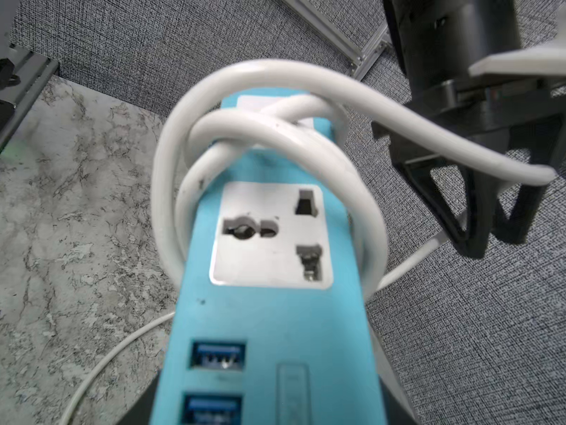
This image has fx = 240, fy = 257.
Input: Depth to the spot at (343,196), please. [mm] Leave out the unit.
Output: 73
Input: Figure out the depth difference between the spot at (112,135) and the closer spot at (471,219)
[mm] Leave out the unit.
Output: 347
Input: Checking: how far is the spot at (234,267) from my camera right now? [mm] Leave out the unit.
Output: 69
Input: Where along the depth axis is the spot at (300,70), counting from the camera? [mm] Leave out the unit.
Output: 71
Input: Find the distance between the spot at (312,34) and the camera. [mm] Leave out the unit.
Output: 687
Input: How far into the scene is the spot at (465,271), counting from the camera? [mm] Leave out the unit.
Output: 522
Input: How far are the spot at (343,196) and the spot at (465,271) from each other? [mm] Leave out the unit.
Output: 587
